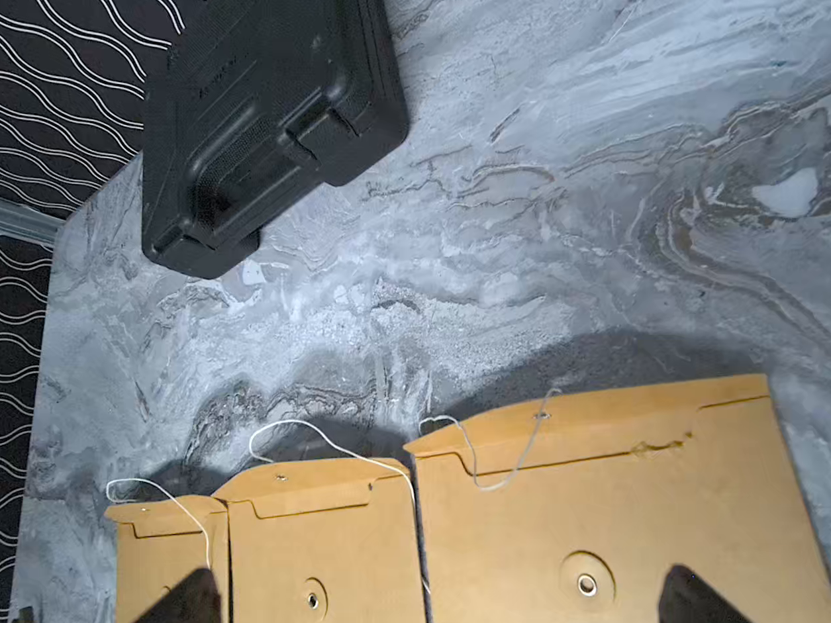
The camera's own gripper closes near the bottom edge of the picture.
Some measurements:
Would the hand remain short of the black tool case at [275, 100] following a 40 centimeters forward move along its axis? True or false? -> false
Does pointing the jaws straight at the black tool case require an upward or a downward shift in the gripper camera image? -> Up, in its own frame.
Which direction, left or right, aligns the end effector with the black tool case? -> Left, that's it.
